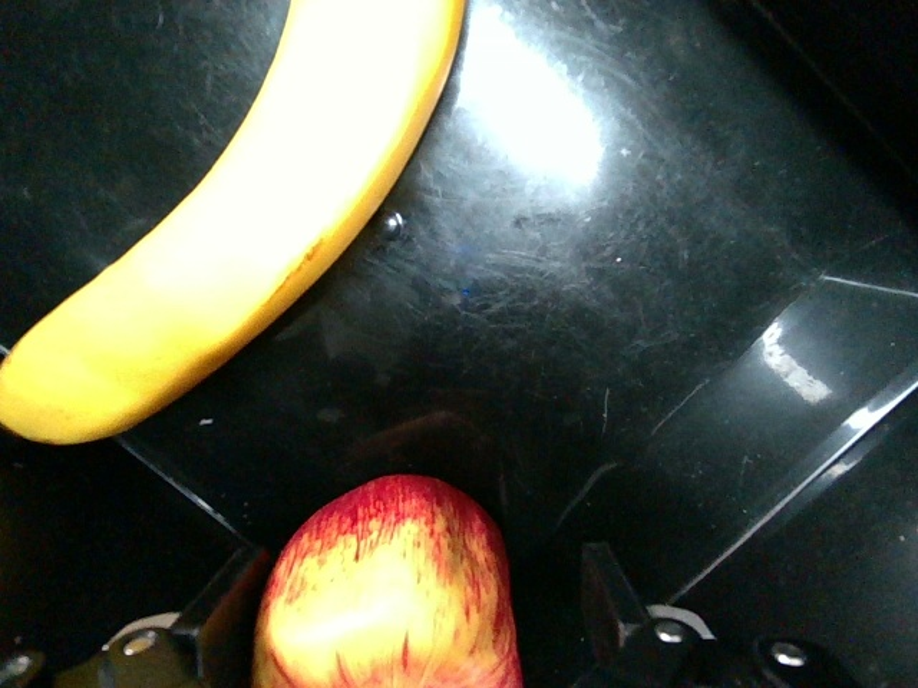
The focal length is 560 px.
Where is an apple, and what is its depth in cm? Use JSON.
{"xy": [387, 594], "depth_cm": 11.9}
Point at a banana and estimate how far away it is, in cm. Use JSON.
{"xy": [326, 139], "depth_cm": 12.1}
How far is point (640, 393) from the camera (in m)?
0.171
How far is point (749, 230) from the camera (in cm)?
16.0
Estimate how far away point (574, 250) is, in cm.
16.1
